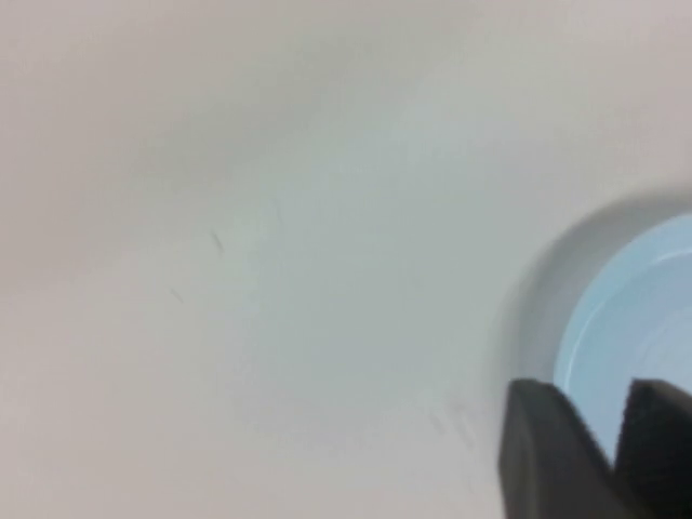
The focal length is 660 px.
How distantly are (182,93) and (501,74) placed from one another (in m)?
0.156

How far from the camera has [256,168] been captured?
309 millimetres

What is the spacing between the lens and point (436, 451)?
0.286 metres

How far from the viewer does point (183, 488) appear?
278 millimetres

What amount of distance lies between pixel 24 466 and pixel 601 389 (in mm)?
248

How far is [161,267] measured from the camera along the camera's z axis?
0.973 feet

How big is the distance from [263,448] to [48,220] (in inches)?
5.51

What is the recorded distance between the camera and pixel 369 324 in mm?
297

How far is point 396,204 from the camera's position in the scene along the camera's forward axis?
310mm

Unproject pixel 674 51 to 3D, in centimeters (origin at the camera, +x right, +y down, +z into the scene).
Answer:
(16.6, -11.0, 33.9)

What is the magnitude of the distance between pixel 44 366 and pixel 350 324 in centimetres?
13.3

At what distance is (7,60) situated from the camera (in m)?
0.308

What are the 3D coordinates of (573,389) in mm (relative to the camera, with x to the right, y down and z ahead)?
(99, 54, 290)

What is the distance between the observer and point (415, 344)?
11.66 inches

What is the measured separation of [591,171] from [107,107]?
9.12 inches

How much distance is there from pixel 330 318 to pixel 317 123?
94 mm

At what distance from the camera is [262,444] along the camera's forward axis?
283 mm

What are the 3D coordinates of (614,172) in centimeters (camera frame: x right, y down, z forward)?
(12.9, -4.5, 32.1)
